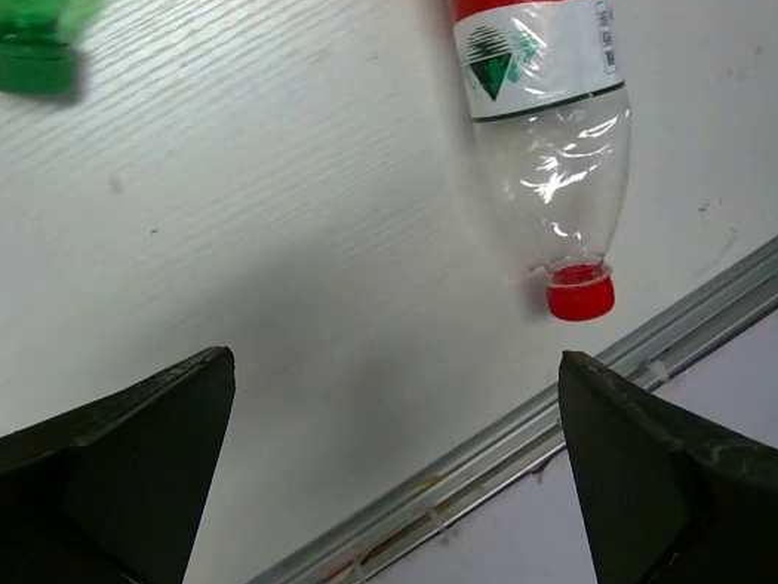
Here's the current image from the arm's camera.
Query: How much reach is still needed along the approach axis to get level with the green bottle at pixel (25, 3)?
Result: 12 centimetres
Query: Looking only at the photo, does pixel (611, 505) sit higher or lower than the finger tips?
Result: lower
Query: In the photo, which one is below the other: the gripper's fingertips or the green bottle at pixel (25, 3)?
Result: the gripper's fingertips
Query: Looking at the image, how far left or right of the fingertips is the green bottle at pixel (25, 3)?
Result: left by 13 centimetres
